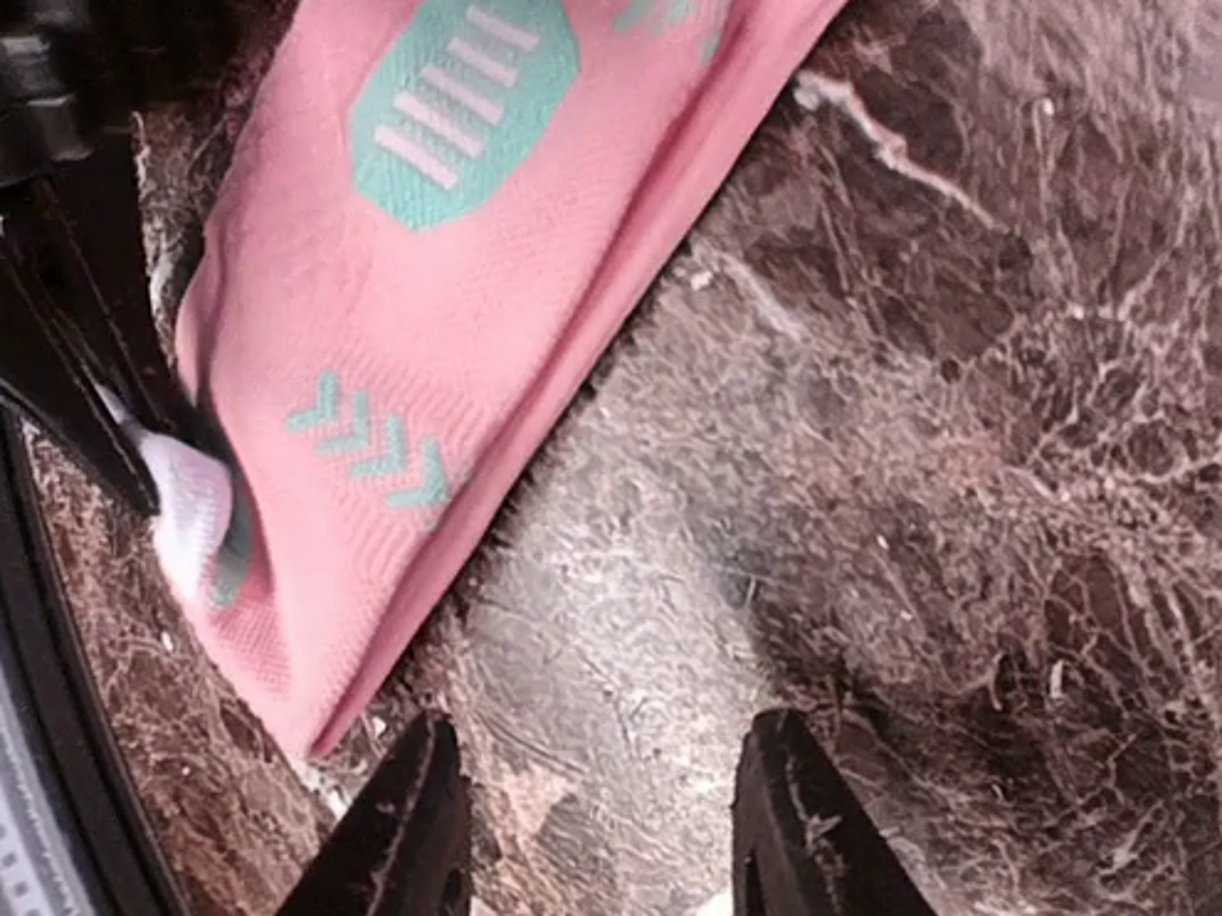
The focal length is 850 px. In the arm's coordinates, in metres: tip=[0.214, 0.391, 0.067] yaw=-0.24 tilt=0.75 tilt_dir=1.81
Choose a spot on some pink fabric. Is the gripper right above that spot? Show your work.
Pink fabric: at (383, 346)
Where the gripper would land: (745, 660)
Gap right in the image ~ -0.060 m
Gap up in the image ~ 0.052 m
Image right, in the arm's axes = (cos(yaw), sin(yaw)) = (cos(-0.24), sin(-0.24)) = (0.971, -0.238)
Image up, in the arm's axes = (-sin(yaw), cos(yaw)) = (0.238, 0.971)
Move = gap right * image right + gap up * image up = -0.060 * (0.971, -0.238) + 0.052 * (0.238, 0.971) = (-0.046, 0.065) m
Goal = tip + move = (0.214, 0.391) + (-0.046, 0.065) = (0.168, 0.456) m
Distance to move = sqrt((-0.046)**2 + 0.065**2) = 0.080 m
Lined up (within 0.02 m)? 0.080 >= 0.02, so no
